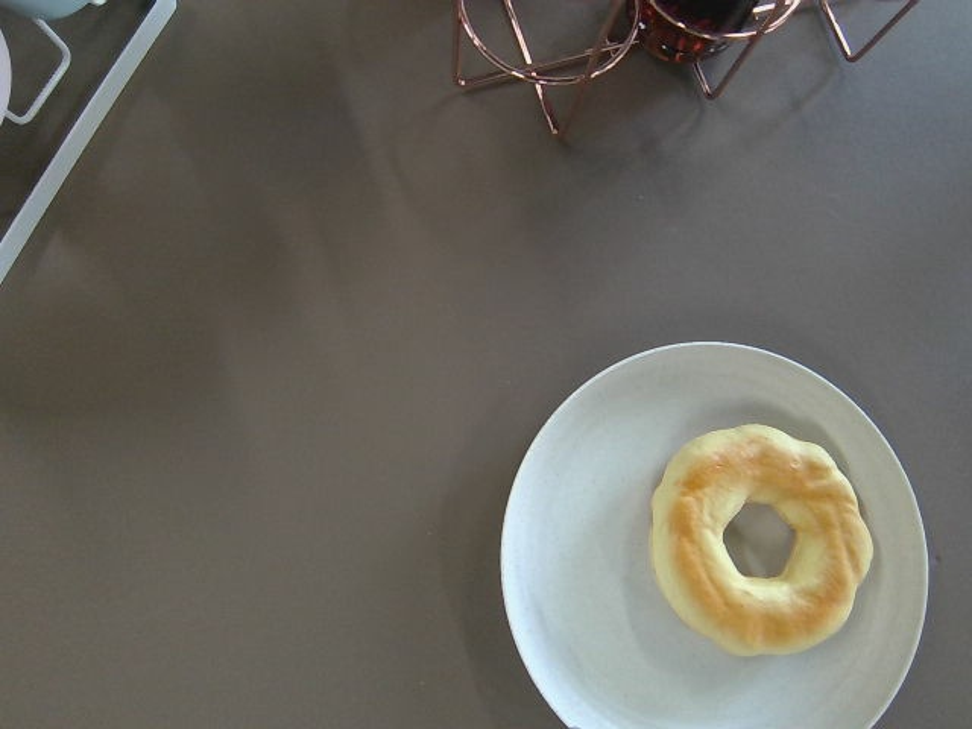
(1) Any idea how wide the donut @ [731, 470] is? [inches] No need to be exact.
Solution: Best guess: 4 in.
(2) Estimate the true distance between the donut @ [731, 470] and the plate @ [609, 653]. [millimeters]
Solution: Approximately 103 mm.
